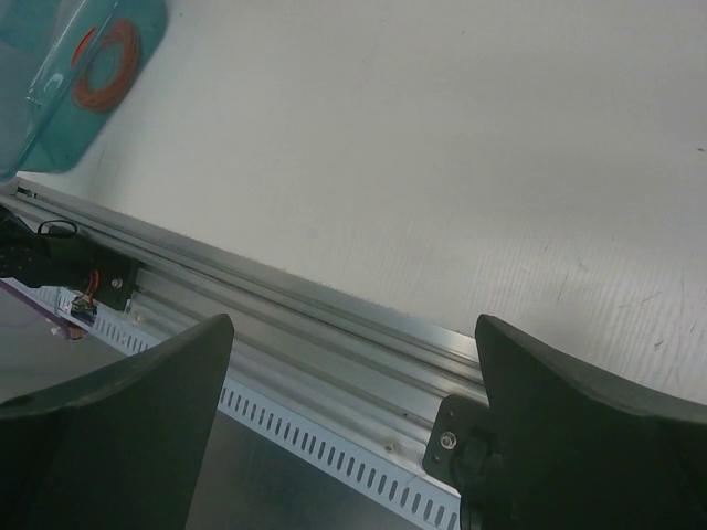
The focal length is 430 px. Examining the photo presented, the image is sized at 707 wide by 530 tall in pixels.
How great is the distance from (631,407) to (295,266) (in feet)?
1.299

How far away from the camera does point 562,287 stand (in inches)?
13.52

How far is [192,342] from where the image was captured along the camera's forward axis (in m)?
0.108

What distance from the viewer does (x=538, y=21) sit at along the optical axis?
0.372m

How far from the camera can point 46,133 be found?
1.826 feet

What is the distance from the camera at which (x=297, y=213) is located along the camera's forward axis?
17.78 inches

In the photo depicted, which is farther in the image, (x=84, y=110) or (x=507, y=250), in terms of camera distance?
(x=84, y=110)

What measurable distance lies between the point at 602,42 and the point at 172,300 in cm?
50.6

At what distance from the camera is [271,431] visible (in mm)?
436

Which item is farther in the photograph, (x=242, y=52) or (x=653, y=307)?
(x=242, y=52)

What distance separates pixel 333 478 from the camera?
1.320ft

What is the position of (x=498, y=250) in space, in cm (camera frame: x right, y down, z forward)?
(11.7, -1.4, 36.5)

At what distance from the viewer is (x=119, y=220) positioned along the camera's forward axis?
571mm

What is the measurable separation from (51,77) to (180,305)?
18.47 inches

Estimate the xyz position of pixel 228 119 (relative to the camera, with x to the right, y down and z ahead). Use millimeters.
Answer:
(-157, -173, 506)

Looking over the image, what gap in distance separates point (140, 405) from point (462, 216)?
0.335 metres

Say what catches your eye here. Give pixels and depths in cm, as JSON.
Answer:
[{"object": "aluminium rail", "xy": [331, 320], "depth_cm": 42.2}, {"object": "flat orange coil", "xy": [106, 64], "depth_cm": 55.1}, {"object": "teal tray", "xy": [44, 66], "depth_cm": 67.8}]

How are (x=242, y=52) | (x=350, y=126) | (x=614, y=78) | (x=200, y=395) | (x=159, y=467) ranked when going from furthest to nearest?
1. (x=242, y=52)
2. (x=350, y=126)
3. (x=614, y=78)
4. (x=200, y=395)
5. (x=159, y=467)
